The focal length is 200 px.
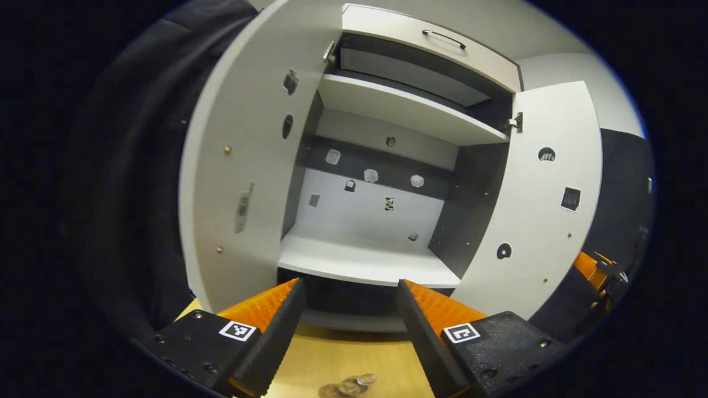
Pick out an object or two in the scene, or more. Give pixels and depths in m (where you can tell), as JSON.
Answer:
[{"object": "small clear bottle", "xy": [359, 381]}, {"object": "wooden tabletop", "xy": [342, 353]}, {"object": "drawer", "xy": [429, 41]}, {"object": "open cabinet", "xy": [367, 258], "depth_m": 0.480}, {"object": "round brown coaster", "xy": [331, 395]}]

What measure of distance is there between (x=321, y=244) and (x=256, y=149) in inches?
14.91

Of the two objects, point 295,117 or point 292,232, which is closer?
point 295,117

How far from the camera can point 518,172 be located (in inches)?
13.10

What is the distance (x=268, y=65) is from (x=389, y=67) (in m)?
0.502

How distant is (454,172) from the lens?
64.7cm

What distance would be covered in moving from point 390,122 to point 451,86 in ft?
0.817

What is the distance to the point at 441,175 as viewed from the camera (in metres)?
0.660

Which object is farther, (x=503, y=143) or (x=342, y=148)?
(x=342, y=148)

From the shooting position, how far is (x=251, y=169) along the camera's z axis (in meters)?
0.188

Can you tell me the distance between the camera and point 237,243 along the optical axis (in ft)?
0.622

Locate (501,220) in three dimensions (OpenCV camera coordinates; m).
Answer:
(0.335, 0.057, 0.363)

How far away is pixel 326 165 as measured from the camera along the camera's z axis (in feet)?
2.033

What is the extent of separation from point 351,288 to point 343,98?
634 mm

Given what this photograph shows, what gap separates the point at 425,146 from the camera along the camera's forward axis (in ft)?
2.091

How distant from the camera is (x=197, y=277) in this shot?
0.391ft

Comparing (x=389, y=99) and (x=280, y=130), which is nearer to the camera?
(x=280, y=130)

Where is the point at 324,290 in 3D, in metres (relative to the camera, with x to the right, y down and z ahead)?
(-0.091, 0.317, 0.549)
